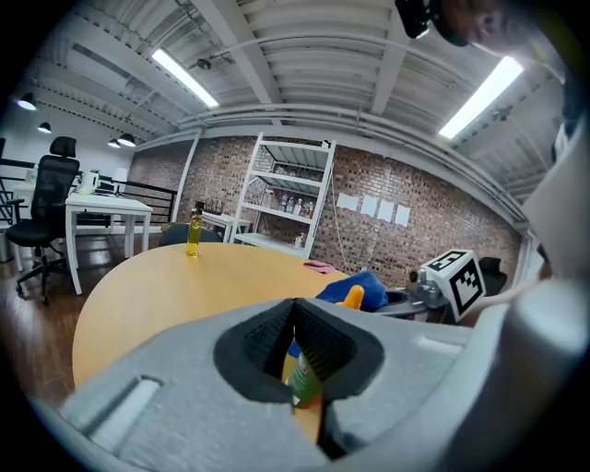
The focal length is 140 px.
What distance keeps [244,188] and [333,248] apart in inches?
59.63

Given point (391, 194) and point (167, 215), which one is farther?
point (167, 215)

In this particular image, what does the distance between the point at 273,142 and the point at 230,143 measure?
151.6 centimetres

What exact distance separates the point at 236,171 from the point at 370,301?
9.379 ft

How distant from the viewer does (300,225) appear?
2.17 meters

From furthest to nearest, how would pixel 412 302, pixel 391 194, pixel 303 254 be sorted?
pixel 391 194, pixel 303 254, pixel 412 302

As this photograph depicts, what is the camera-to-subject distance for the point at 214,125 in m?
2.51

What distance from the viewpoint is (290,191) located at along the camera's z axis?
86.41 inches

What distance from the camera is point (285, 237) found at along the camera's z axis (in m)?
2.22

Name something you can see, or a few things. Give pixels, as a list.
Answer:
- bottle [305,372]

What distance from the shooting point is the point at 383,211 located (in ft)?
6.20

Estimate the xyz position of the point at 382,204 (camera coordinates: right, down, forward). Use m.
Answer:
(1.344, -0.435, 1.890)

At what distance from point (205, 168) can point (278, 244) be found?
2468mm

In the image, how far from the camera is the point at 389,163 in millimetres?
1837

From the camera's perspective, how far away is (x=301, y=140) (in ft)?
7.06

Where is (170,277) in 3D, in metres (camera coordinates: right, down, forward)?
(-0.333, 0.120, 0.291)

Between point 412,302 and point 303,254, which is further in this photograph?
point 303,254

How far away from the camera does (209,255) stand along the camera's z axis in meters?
0.52
